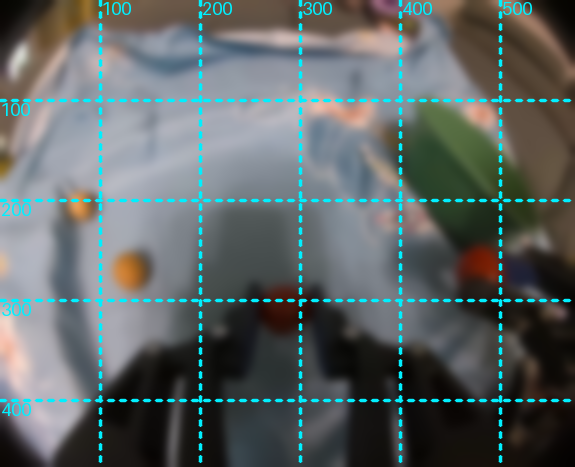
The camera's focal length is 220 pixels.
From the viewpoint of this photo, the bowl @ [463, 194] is 14 centimeters away.
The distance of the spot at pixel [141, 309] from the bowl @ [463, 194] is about 26 centimeters.
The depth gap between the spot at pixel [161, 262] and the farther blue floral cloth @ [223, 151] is 5 centimeters.
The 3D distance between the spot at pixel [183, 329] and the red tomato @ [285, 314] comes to 7 centimeters.
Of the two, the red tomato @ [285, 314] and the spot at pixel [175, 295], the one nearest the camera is the red tomato @ [285, 314].
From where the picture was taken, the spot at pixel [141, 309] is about 12 centimeters away.
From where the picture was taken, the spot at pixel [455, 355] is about 10 centimeters away.
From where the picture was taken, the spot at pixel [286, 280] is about 14 centimeters away.
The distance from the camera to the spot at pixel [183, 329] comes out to 12 centimeters.
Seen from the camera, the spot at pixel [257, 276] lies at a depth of 14 centimeters.
